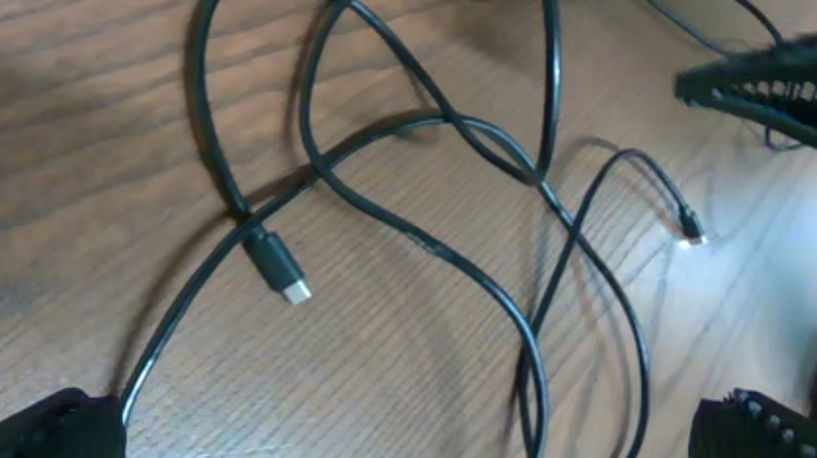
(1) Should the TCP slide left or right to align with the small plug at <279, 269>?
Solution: left
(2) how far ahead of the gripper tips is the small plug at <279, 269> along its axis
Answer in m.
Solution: 0.122
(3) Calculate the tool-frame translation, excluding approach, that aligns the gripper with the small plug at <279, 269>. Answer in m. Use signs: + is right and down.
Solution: [-0.047, 0.049]
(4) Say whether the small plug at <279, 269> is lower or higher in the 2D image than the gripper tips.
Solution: higher
